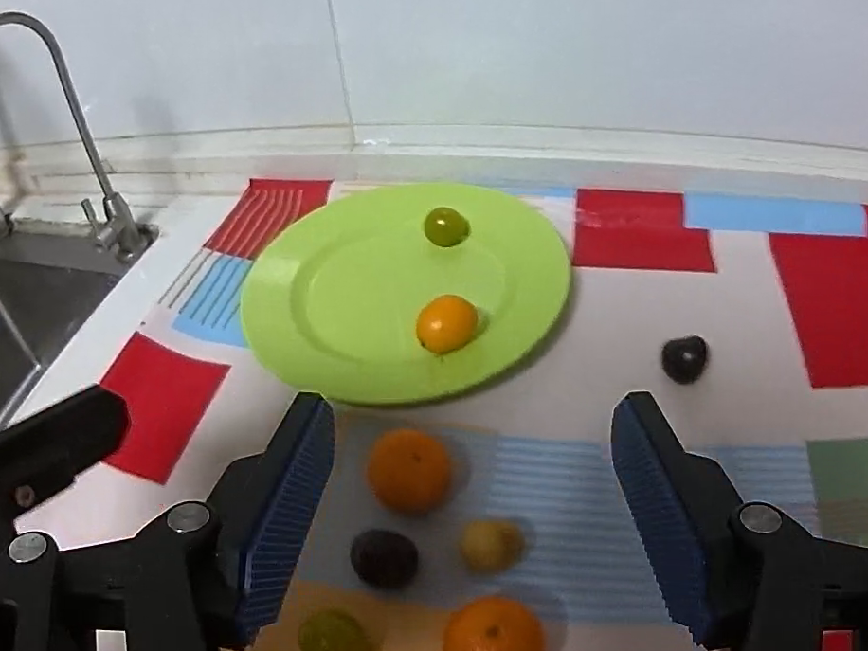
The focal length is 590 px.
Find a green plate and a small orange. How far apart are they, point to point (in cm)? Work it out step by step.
Green plate: at (322, 324), depth ≈ 37.2 cm
Small orange: at (445, 323), depth ≈ 33.1 cm
Offset across the image ≈ 8.3 cm
Depth offset = 37.2 − 33.1 = 4.1 cm
Straight-line distance = √(offset across the image² + depth offset²) = √(8.3² + 4.1²) = 9.3 cm
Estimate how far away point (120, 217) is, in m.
0.476
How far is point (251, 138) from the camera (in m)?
0.511
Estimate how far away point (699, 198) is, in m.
0.434
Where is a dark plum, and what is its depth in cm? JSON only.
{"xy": [684, 357], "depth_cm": 30.6}
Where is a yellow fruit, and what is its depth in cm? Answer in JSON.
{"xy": [490, 544], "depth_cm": 22.8}
